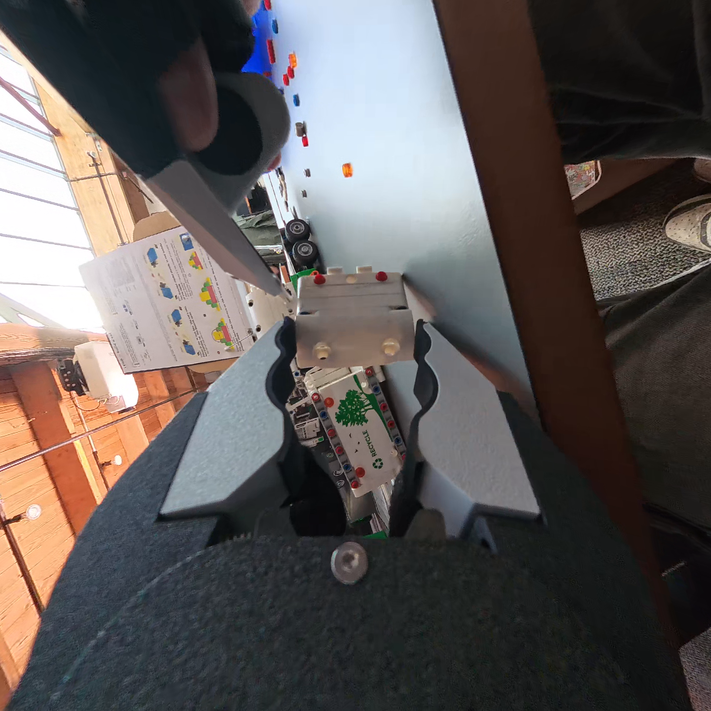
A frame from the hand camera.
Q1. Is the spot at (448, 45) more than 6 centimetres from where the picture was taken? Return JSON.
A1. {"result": true}

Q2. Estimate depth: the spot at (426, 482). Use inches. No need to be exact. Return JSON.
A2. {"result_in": 3}

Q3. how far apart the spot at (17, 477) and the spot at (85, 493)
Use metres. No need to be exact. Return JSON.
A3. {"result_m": 0.59}

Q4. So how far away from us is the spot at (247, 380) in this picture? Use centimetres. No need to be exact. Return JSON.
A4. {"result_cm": 10}

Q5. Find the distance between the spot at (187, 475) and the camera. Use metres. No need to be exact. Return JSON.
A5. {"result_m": 0.07}

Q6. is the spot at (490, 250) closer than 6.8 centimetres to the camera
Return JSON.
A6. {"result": false}

